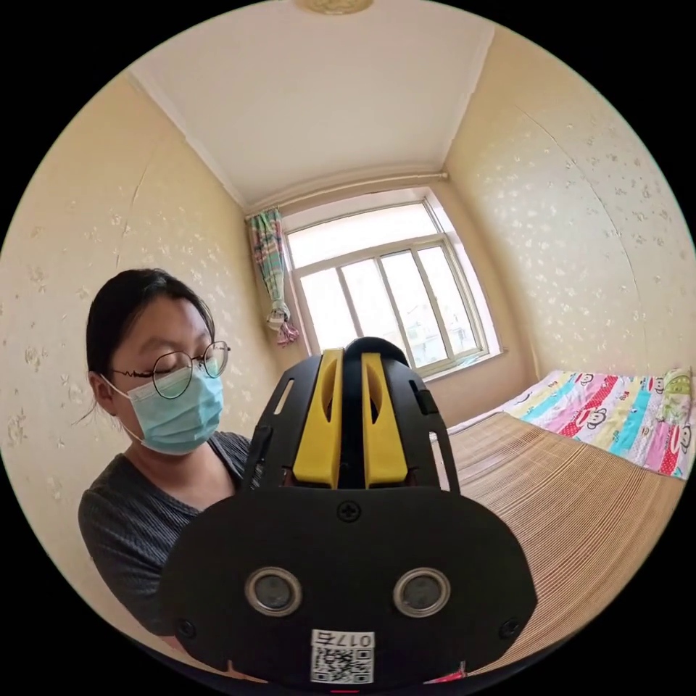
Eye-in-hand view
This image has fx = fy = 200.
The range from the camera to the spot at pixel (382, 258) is 2.16 meters.
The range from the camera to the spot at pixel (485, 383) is 1.71 meters.
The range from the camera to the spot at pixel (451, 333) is 2.03 meters.
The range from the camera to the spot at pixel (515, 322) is 1.68 meters.
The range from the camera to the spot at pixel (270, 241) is 1.91 meters.
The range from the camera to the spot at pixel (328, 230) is 2.23 meters.
